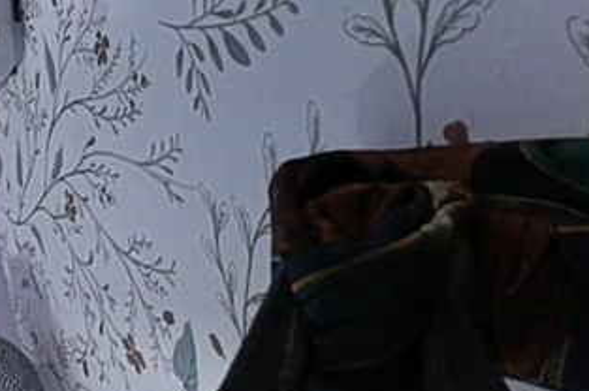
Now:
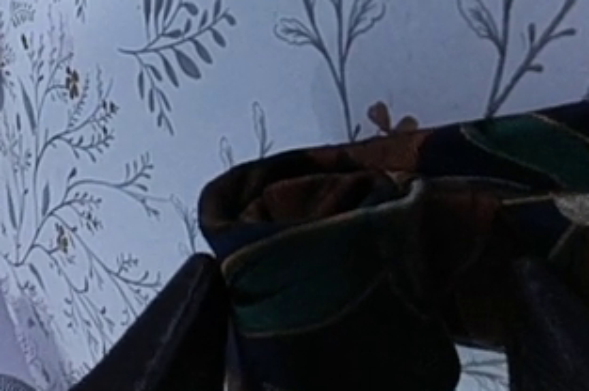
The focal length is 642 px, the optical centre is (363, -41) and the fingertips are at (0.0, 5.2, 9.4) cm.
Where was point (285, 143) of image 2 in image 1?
[334, 146]
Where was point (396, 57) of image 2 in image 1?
[485, 74]
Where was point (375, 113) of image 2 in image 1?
[452, 132]
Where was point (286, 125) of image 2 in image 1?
[344, 129]
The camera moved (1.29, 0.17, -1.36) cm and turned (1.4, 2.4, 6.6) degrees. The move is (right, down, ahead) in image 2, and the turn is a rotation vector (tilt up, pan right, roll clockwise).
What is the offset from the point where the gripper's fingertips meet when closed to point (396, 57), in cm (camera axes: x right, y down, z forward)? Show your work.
In image 1: (485, 74)
Lens distortion: small
With the camera's turn undone = (485, 74) rotated by (-1.4, -2.4, -6.6) degrees = (471, 76)
Disparity in x = 471 - 396 = 75 px
Pixels from centre = 471 - 363 = 108 px
Depth = (focal length * move right - pixels from centre * move ahead) / disparity = (642 * 1.29 - 108 * (-1.36)) / 75 = (828.18 - (-146.88)) / 75 = 975.06 / 75 = 13.0 cm
Right of the camera = (x - centre x) * depth / focal length = (396 - 363) * 13.0 / 642 = 0.7 cm
Down from the camera = (y - centre y) * depth / focal length = (57 - (-41)) * 13.0 / 642 = 2.0 cm
Offset = (right, down, depth) - fingertips = (0.7, 2.0, 13.0) - (0.0, 5.2, 9.4) = (0.7, -3.2, 3.6) cm
If I closed now, would that point be between the fingertips? no
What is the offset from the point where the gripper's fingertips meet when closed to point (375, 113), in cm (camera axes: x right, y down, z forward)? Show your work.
In image 1: (452, 132)
Lens distortion: small
With the camera's turn undone = (452, 132) rotated by (-1.4, -2.4, -6.6) degrees = (445, 138)
Disparity in x = 445 - 375 = 70 px
Pixels from centre = 445 - 363 = 82 px
Depth = (focal length * move right - pixels from centre * move ahead) / disparity = (642 * 1.29 - 82 * (-1.36)) / 70 = (828.18 - (-111.52)) / 70 = 939.7 / 70 = 13.4 cm
Right of the camera = (x - centre x) * depth / focal length = (375 - 363) * 13.4 / 642 = 0.3 cm
Down from the camera = (y - centre y) * depth / focal length = (113 - (-41)) * 13.4 / 642 = 3.2 cm
Offset = (right, down, depth) - fingertips = (0.3, 3.2, 13.4) - (0.0, 5.2, 9.4) = (0.3, -2.0, 4.0) cm
If I closed now, would that point be between the fingertips? no
